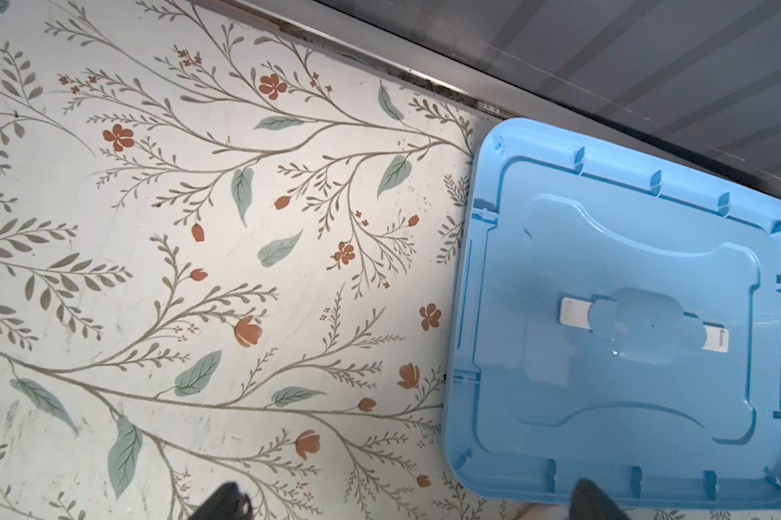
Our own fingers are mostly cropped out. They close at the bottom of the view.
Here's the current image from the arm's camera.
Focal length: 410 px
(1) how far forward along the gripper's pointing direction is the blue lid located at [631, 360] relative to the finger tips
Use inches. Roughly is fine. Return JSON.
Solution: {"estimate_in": 8}
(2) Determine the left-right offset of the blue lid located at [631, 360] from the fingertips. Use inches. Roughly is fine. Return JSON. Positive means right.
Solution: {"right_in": 7}
